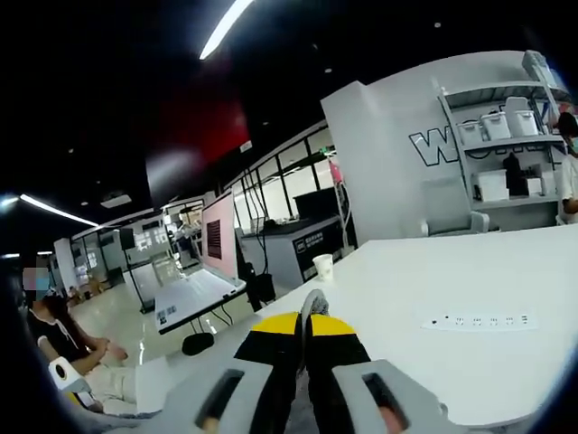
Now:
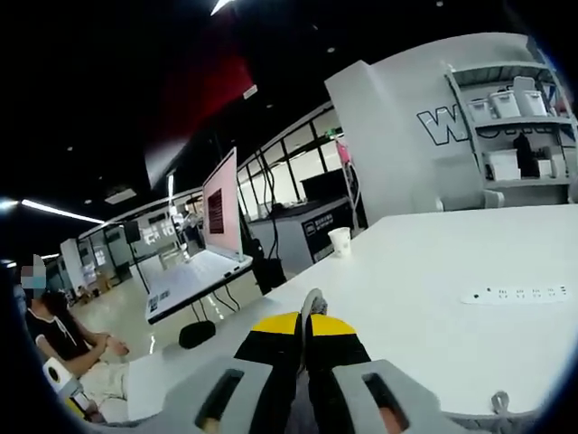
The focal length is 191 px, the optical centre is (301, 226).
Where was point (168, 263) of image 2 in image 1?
[160, 271]
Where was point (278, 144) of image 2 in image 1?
[273, 159]
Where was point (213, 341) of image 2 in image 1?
[213, 349]
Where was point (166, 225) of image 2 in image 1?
[159, 233]
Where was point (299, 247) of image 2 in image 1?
[289, 264]
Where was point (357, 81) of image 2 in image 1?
[351, 102]
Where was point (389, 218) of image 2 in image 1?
[372, 243]
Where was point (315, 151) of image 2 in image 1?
[309, 168]
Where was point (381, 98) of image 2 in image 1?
[374, 119]
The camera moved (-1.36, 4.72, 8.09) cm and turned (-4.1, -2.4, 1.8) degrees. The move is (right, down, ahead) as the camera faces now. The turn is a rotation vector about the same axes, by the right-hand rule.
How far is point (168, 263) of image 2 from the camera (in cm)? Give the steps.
Same point in image 1: (160, 271)
Lens distortion: too large to triangulate
Depth ≈ 384.7 cm
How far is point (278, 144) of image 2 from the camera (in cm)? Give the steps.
Same point in image 1: (273, 159)
Lens distortion: too large to triangulate
Depth ≈ 439.2 cm
